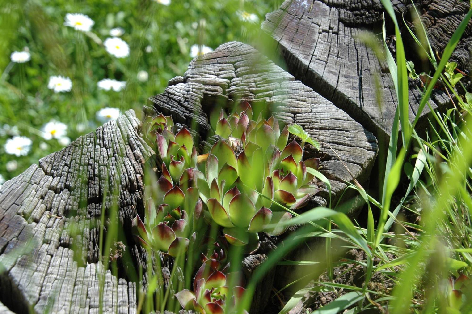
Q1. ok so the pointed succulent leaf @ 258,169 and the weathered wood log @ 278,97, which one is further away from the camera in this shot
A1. the weathered wood log

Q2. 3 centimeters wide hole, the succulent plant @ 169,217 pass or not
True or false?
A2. false

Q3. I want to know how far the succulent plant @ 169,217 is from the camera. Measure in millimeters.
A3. 470 millimeters

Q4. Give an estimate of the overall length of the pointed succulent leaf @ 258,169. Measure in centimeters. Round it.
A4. 3 centimeters

